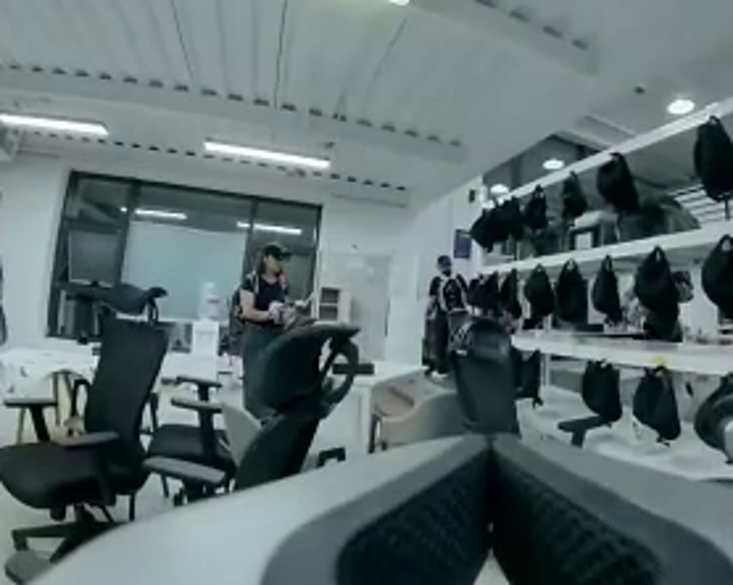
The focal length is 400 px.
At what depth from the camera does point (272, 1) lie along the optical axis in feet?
6.896

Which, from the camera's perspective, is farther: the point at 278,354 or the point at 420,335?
the point at 420,335

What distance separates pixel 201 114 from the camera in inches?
132.33

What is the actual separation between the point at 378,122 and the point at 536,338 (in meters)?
2.626

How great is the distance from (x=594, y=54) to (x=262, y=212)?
3.932 meters

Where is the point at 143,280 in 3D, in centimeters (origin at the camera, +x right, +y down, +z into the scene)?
(-259.3, -9.4, 460.8)

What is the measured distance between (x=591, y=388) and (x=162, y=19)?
331.9 centimetres

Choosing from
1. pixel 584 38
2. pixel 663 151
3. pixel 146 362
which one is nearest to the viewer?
pixel 663 151

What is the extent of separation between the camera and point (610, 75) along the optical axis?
75.89 inches

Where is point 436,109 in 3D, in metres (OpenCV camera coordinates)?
(0.552, -1.589, 3.192)

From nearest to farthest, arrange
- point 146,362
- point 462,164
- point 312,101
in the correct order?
point 146,362 < point 312,101 < point 462,164

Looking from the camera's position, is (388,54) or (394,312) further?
(394,312)

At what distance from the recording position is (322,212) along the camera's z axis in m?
4.861

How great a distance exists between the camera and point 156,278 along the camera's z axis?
15.176 feet

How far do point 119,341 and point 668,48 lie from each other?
10.435 ft

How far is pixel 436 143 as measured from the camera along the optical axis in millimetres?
3836

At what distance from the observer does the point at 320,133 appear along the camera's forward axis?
3.600 meters

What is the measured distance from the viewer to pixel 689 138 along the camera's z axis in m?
1.065

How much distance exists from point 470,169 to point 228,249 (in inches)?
115.59

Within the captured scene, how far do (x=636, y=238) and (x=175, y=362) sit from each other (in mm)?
4628

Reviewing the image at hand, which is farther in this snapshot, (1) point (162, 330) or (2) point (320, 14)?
(2) point (320, 14)

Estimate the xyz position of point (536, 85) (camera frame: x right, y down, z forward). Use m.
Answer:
(1.215, -1.563, 2.535)

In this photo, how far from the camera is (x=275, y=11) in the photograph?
2196mm
